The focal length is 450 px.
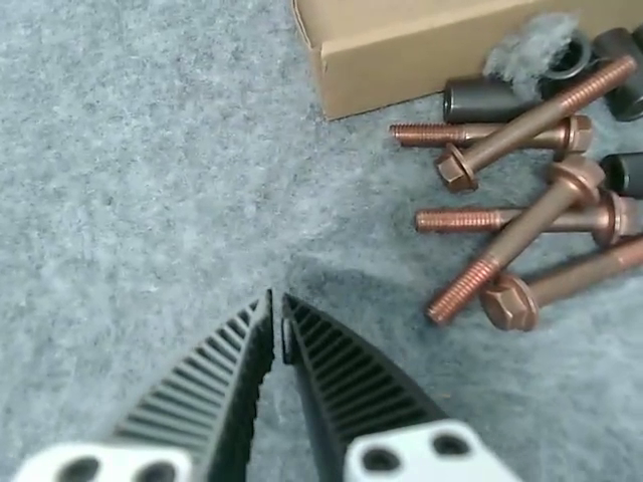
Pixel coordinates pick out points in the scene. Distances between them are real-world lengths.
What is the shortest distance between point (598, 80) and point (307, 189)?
11.1cm

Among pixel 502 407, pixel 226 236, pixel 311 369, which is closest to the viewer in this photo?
pixel 311 369

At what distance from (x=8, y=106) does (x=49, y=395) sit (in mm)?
137

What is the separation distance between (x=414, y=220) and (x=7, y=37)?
0.225 meters

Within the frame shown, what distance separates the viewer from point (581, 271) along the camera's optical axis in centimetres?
15.1

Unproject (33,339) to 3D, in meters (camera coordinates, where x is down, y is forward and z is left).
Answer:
(0.035, 0.165, 0.104)

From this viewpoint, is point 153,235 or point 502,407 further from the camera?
point 153,235

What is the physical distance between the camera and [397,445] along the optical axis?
7.3 cm

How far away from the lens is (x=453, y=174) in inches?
6.56

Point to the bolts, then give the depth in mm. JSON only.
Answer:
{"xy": [522, 236], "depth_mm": 154}

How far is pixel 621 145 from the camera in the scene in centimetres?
17.5

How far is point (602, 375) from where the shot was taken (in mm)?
146

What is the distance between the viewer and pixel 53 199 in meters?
0.188

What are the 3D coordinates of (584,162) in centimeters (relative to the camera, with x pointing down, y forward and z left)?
(-2.7, 15.1, -8.7)

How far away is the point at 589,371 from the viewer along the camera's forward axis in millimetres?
146

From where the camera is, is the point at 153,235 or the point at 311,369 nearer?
the point at 311,369

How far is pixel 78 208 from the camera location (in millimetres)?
185

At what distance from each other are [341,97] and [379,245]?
61 millimetres
